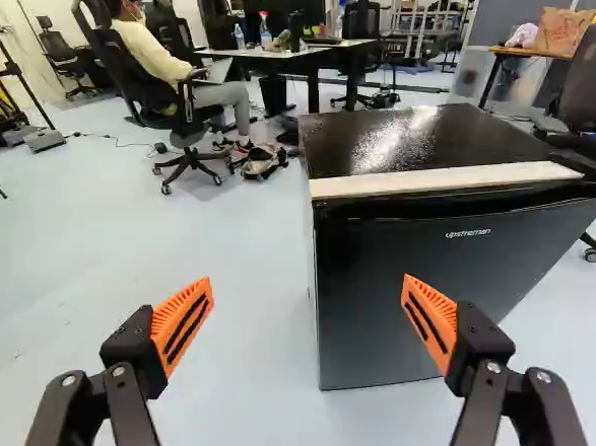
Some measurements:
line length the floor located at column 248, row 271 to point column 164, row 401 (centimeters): 61.3
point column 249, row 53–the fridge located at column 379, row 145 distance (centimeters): 185.6
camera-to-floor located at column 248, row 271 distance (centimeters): 128.2
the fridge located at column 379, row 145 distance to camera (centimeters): 46.5
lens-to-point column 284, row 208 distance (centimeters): 167.9
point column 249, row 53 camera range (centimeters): 184.9
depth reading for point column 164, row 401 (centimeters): 85.5
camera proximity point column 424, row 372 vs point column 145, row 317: point column 145, row 317
